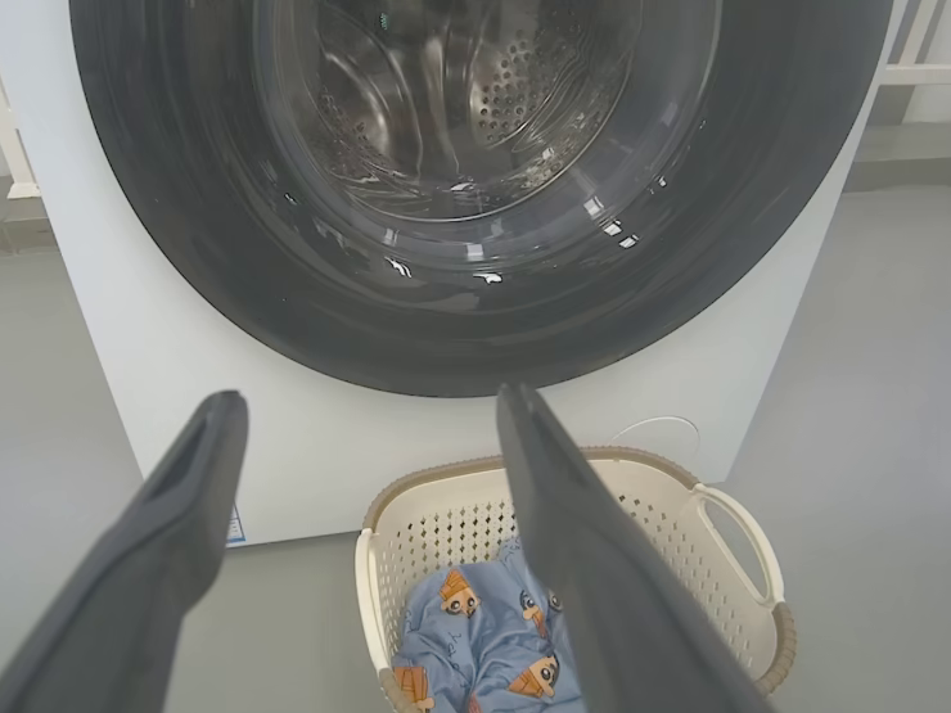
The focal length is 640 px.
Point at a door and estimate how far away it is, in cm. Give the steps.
Position in the image: (185, 204)
Edge pixels: (93, 121), (853, 121)
Span in pixels = 853 - 93 = 760 px
Physical span ~ 46.3 cm
Depth = focal length * physical span / span in pixels = 640 * 46.3 / 760 = 39.0 cm
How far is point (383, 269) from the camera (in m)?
0.467
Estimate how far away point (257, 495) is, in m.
0.576
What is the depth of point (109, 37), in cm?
33.0
